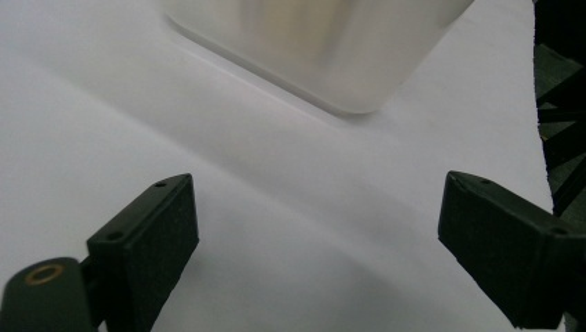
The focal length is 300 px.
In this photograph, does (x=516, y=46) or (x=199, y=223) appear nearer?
(x=199, y=223)

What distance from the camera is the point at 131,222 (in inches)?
2.55

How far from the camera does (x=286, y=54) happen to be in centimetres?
14.2

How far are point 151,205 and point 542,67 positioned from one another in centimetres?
237.1

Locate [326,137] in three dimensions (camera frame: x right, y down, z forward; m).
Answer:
(0.018, -0.015, 0.158)

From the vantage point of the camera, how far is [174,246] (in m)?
0.078

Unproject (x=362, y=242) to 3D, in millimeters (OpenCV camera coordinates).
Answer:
(31, 34, 133)

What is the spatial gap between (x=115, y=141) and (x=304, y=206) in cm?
8.4

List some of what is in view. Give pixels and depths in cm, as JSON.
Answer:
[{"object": "container", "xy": [325, 47], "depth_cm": 13.1}]

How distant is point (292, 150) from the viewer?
0.483ft

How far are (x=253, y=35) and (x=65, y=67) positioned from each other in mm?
86

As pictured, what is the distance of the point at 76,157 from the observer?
11.7 cm

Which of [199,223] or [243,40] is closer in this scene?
[199,223]

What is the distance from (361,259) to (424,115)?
10.9cm

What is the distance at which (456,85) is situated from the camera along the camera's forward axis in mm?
218

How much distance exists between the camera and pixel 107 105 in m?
0.131

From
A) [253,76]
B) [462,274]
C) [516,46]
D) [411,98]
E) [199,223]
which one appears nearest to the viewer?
[199,223]

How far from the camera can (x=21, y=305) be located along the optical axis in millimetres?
48
